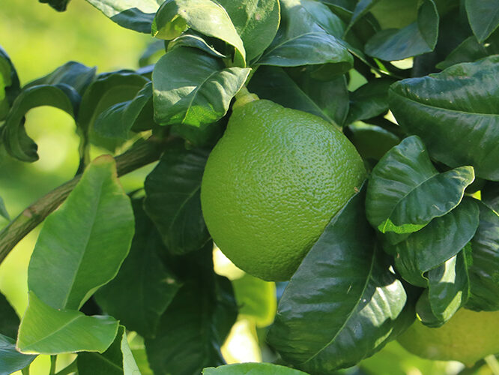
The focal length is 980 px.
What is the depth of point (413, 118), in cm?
49.1
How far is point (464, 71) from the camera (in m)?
0.49
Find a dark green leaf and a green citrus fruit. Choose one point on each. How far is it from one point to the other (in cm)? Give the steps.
Dark green leaf: at (487, 115), depth ≈ 49.1 cm
Green citrus fruit: at (276, 187), depth ≈ 48.9 cm
Offset in the image plane ≈ 11.1 cm
Depth offset = 49.1 − 48.9 = 0.2 cm
Straight-line distance = √(offset in the image plane² + depth offset²) = √(11.1² + 0.2²) = 11.1 cm
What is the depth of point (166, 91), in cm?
46.1
